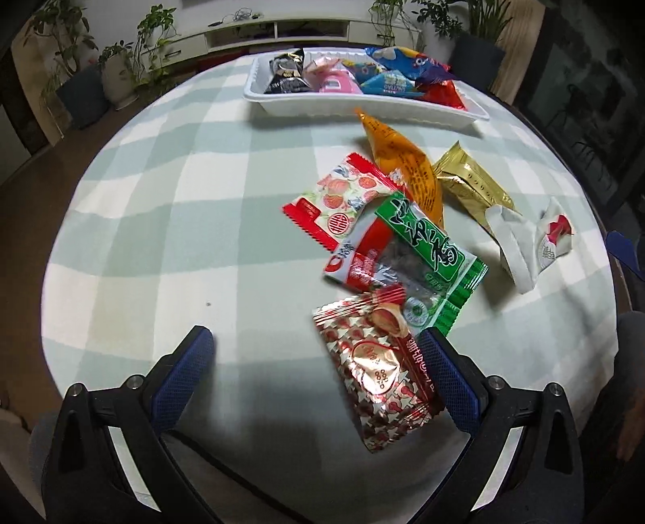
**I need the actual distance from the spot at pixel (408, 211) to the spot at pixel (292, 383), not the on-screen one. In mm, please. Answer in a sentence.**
Between the spot at pixel (408, 211) and the spot at pixel (292, 383), the distance is 113 millimetres.

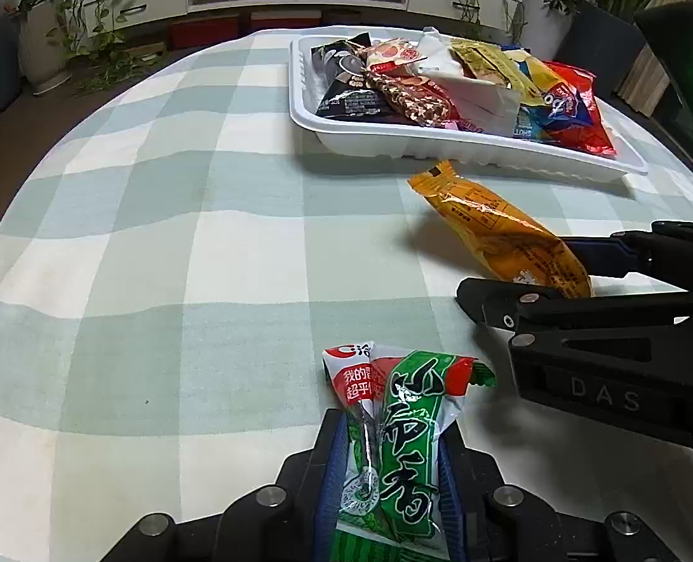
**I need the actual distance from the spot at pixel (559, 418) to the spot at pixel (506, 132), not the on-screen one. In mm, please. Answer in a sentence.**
Between the spot at pixel (559, 418) and the spot at pixel (506, 132), the distance is 195 millimetres.

